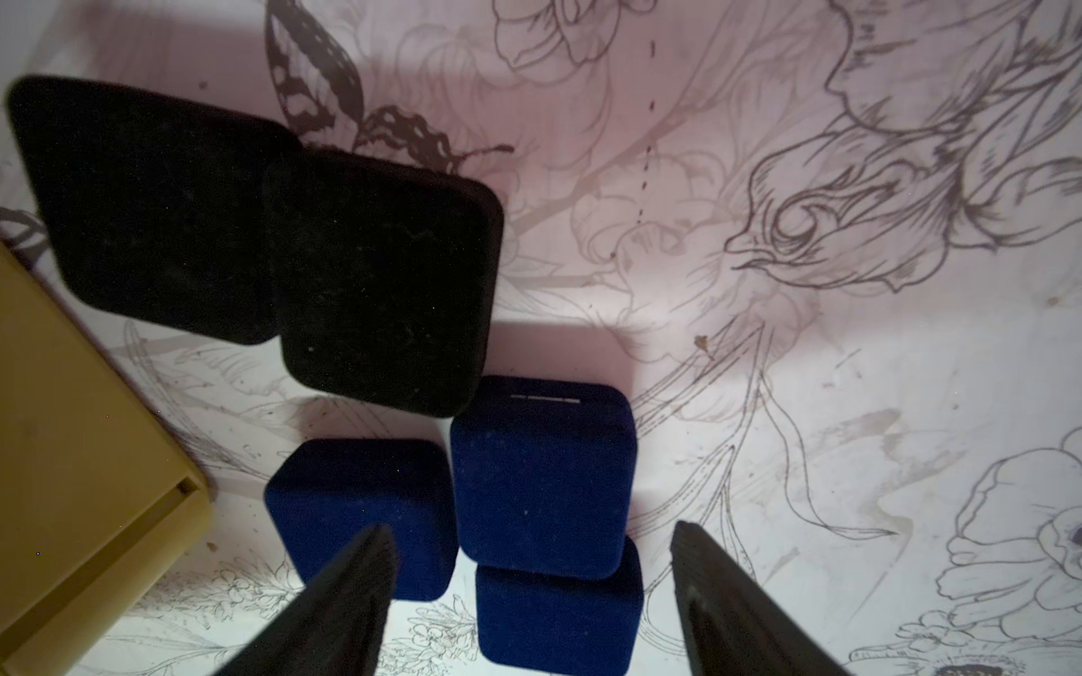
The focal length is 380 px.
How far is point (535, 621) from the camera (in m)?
0.134
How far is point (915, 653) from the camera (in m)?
0.154
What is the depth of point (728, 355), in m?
0.112
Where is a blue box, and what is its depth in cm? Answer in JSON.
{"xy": [542, 437], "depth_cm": 10.5}
